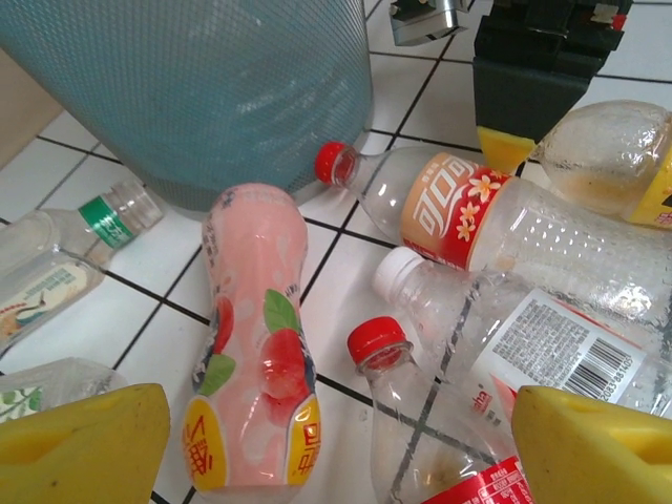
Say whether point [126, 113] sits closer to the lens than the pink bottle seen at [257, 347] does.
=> no
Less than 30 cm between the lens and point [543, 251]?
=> yes
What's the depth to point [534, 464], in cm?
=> 8.5 cm
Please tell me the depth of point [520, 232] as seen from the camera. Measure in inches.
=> 8.3 in
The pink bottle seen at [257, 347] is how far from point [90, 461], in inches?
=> 5.2 in
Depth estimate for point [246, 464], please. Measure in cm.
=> 17.4 cm
